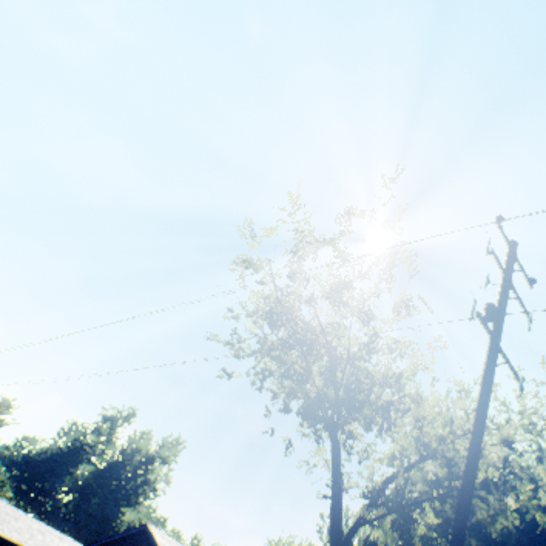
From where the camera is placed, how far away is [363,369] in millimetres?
15654

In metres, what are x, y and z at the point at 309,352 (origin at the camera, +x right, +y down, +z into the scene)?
(1.82, 3.39, 21.02)

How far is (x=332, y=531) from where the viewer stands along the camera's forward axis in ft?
57.2

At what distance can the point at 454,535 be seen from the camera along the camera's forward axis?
22.2 feet

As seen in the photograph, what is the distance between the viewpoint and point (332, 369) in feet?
57.0

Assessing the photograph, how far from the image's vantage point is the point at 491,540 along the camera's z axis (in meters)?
39.9

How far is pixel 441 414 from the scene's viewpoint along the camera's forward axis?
2189cm

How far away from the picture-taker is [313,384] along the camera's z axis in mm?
20153

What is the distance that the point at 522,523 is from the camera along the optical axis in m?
36.8

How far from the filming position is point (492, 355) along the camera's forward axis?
8519 millimetres
